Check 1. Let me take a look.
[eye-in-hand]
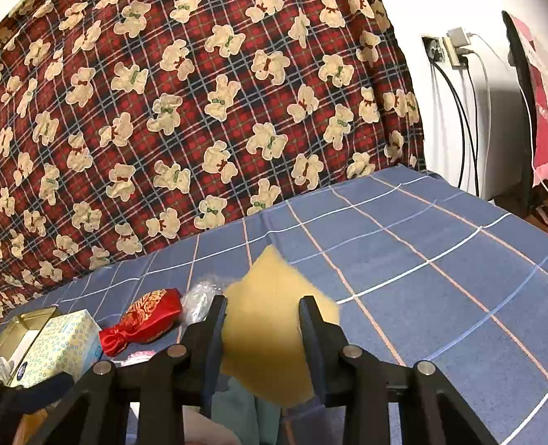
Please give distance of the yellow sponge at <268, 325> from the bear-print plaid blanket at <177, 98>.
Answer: 41.8 cm
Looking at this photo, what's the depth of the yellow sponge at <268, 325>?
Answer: 9.7 cm
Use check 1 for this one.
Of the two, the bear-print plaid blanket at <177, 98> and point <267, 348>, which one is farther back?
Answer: the bear-print plaid blanket at <177, 98>
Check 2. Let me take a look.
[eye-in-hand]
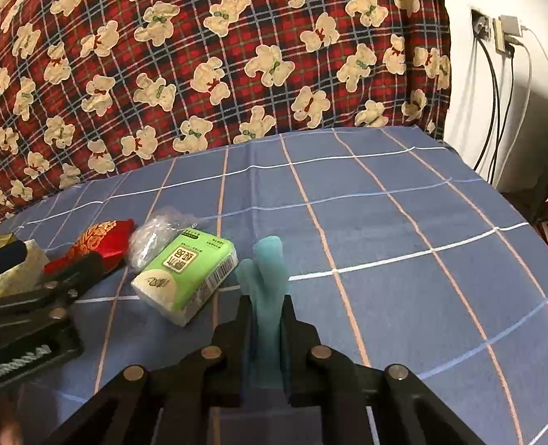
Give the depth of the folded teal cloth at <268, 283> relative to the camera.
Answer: 11.3 cm
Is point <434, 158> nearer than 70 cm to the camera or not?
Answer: yes
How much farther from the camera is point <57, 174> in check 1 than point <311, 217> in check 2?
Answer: 11.7 cm
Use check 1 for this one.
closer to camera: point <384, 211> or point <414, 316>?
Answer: point <414, 316>
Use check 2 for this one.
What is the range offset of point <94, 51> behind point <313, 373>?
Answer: 18.0 cm
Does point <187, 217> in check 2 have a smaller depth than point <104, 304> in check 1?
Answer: yes
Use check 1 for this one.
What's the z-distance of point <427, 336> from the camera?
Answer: 15.2 cm
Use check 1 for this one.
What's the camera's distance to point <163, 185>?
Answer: 43.6 cm
